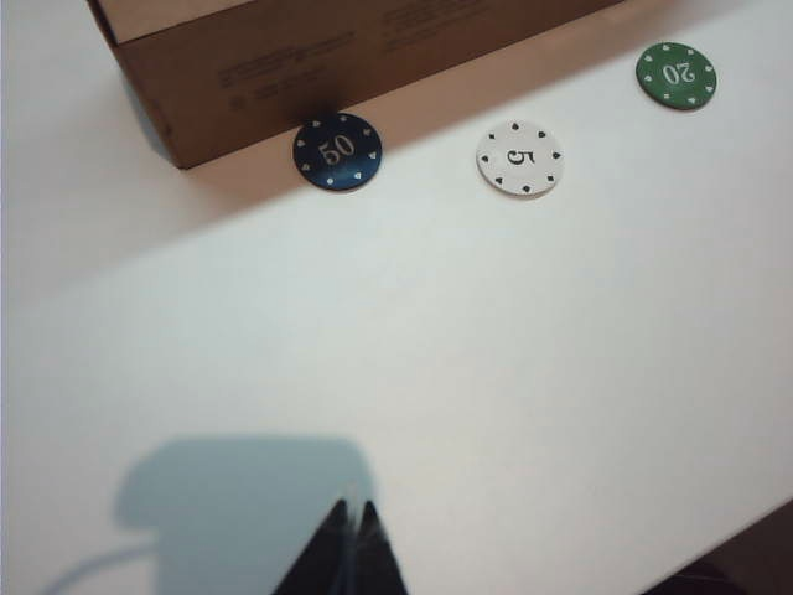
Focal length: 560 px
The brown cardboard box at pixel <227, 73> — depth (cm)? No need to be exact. About 20cm.
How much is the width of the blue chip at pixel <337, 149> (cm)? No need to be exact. I'd put it at 4cm.
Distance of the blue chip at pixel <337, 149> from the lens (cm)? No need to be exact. Around 24cm.
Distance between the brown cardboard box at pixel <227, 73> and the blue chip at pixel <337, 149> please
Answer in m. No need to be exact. approx 0.05m
